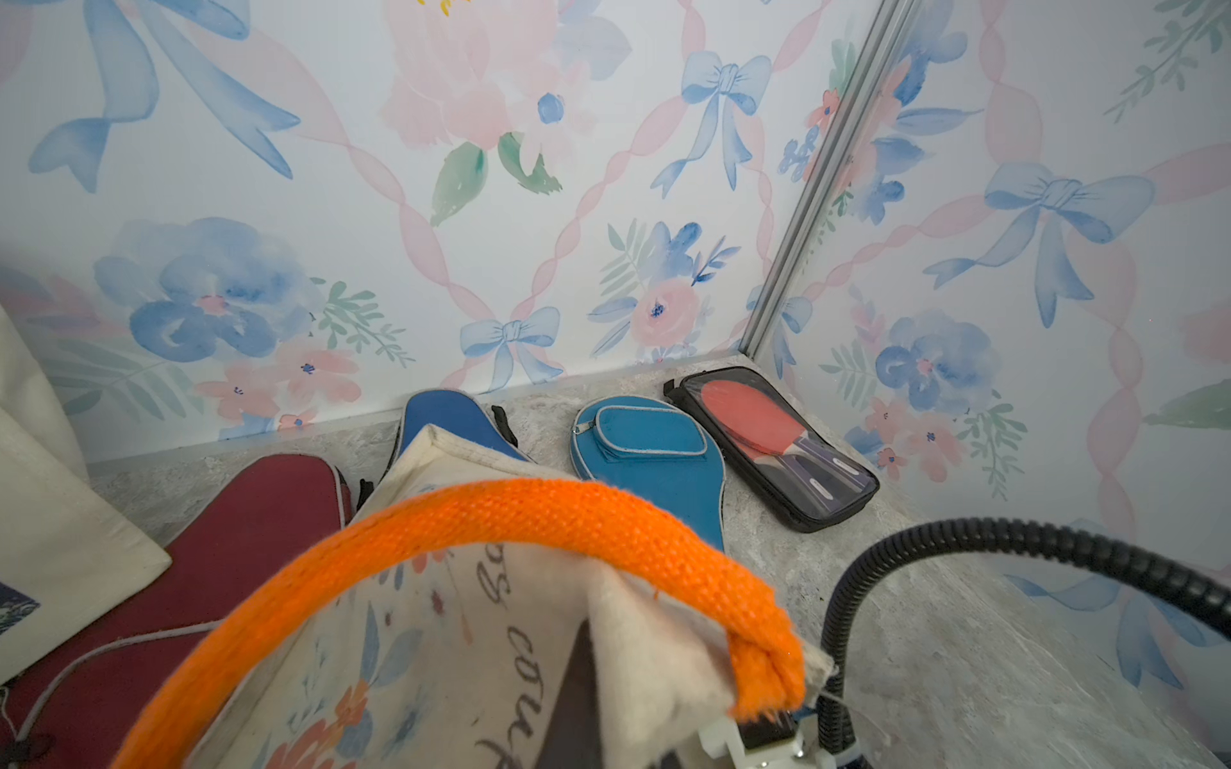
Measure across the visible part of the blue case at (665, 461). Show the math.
Actual span: about 19.6 cm
Endpoints: (578, 416), (722, 492)
Span in pixels = sqrt((722 - 578)^2 + (492 - 416)^2) = 163 px
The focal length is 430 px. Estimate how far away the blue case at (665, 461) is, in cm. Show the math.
Depth = focal length * actual span / span in pixels = 430 * 19.6 / 163 = 51.7 cm
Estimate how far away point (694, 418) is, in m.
0.624
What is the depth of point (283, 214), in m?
0.395
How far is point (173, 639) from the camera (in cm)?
28.5
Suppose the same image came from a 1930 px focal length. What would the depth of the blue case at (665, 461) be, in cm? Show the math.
Depth = focal length * actual span / span in pixels = 1930 * 19.6 / 163 = 232.1 cm
